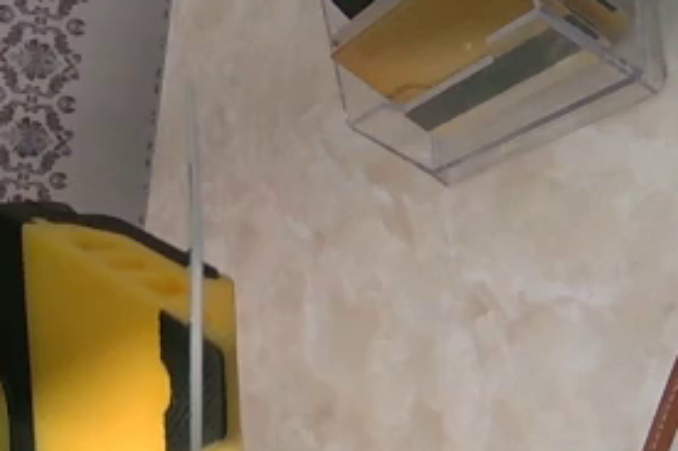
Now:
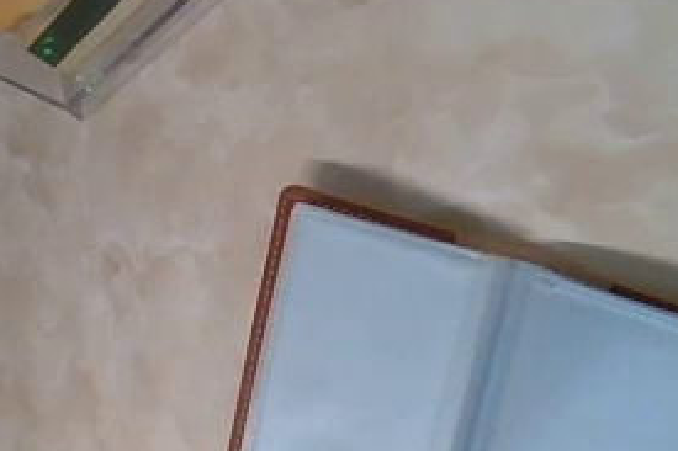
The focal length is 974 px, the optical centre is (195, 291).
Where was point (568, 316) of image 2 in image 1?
out of view
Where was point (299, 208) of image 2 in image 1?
out of view
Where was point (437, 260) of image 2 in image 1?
out of view
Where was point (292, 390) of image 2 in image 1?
out of view
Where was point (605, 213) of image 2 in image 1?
out of view
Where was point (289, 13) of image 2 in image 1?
out of view
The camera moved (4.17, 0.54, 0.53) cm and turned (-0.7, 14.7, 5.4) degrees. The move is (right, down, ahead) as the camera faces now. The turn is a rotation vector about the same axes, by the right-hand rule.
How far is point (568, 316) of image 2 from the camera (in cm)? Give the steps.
Same point in image 1: out of view, so can't triangulate
Depth ≈ 21.0 cm
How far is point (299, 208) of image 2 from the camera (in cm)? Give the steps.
Same point in image 1: out of view, so can't triangulate
Depth ≈ 26.9 cm
